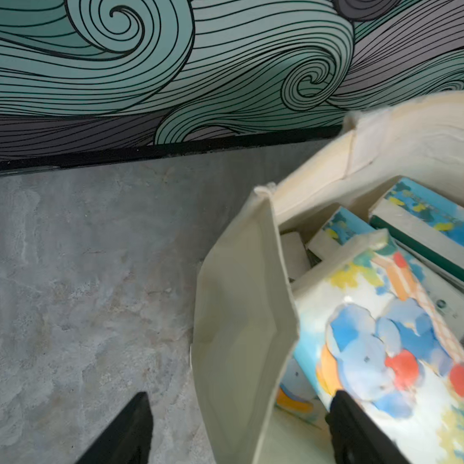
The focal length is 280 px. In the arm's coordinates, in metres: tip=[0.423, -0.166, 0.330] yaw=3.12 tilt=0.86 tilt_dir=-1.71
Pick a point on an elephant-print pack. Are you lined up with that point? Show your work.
Elephant-print pack: pixel (388, 352)
Going straight down, the gripper lands at: (208, 370)
Gap right in the picture ~ 0.100 m
Gap up in the picture ~ 0.016 m
Picture right, in the arm's axes = (cos(yaw), sin(yaw)) = (cos(3.12), sin(3.12)) = (-1.000, 0.022)
Picture up, in the arm's axes = (-sin(yaw), cos(yaw)) = (-0.022, -1.000)
Move = gap right * picture right + gap up * picture up = 0.100 * (-1.000, 0.022) + 0.016 * (-0.022, -1.000) = (-0.100, -0.014) m
Goal = tip + move = (0.423, -0.166) + (-0.100, -0.014) = (0.323, -0.180) m
Length of the move = sqrt((-0.100)**2 + (-0.014)**2) = 0.101 m
Lined up (within 0.02 m)? 0.101 >= 0.02, so no
